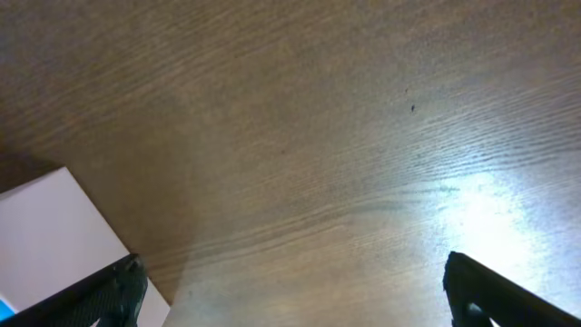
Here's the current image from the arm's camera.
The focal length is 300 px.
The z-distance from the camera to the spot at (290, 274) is 30.3 cm.
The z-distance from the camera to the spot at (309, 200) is 26.9 cm.
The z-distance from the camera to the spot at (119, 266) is 8.5 cm.
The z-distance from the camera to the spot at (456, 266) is 8.5 cm.
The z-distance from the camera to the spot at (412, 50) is 21.7 cm.
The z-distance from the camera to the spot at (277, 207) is 27.4 cm.
